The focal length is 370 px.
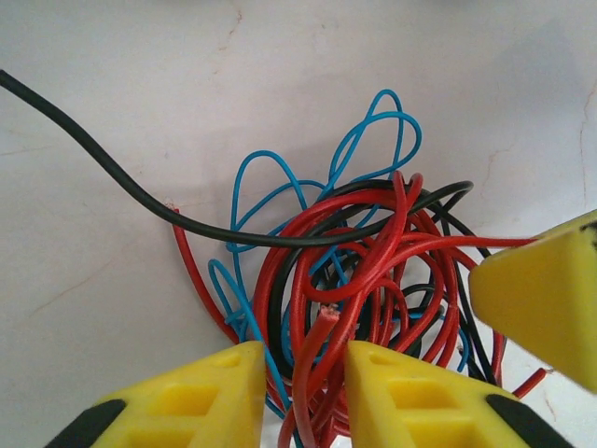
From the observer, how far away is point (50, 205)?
11.4 cm

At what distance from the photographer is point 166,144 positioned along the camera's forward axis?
0.438ft

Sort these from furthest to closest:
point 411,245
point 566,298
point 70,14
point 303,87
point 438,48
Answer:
point 438,48 > point 303,87 > point 70,14 > point 411,245 > point 566,298

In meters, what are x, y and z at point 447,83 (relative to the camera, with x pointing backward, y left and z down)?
(-0.215, -0.088, -0.083)

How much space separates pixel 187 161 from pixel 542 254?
11.4 centimetres

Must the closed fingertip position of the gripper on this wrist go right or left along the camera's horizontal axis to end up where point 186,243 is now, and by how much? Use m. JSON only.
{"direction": "left", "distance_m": 0.041}

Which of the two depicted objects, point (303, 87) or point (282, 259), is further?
point (303, 87)

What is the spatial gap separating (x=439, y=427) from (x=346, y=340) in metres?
0.03

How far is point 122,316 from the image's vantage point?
4.61 inches

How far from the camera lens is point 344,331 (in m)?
0.09

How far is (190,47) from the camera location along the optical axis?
0.14 m

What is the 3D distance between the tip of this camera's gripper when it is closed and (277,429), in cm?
5.7

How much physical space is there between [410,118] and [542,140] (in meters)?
0.13

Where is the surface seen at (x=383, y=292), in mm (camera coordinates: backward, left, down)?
(-144, -33, 27)

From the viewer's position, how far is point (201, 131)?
0.462 ft

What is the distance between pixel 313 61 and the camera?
17.2cm

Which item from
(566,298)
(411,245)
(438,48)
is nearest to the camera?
(566,298)

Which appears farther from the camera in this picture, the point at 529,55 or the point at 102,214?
the point at 529,55

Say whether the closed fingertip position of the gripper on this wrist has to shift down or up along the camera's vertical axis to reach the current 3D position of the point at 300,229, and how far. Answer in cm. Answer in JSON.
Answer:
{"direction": "up", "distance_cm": 3.3}

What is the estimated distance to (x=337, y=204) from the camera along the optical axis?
11.3 centimetres

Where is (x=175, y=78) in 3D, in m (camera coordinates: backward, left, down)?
(-0.140, 0.047, -0.055)

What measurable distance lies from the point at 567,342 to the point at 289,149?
0.381ft

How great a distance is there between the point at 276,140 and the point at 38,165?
0.278ft

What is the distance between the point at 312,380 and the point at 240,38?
13.8 centimetres

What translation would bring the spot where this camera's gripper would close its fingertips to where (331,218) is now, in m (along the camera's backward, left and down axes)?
(-0.020, -0.008, -0.036)

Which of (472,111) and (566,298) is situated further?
(472,111)

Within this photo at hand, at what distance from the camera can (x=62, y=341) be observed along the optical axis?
0.11m
